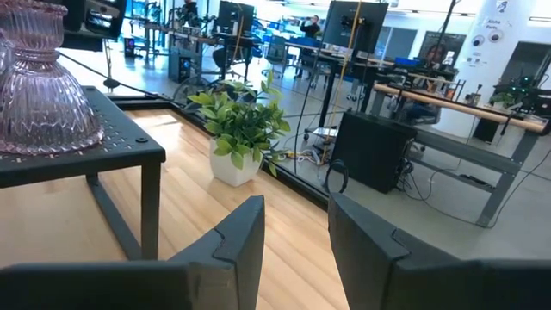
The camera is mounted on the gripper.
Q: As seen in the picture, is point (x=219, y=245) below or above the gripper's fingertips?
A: below
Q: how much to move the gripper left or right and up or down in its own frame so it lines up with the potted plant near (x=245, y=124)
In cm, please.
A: left: 5.1 cm, then down: 4.3 cm
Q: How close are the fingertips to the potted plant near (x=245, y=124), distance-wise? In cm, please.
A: roughly 31.4 cm
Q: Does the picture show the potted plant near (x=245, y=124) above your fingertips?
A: yes
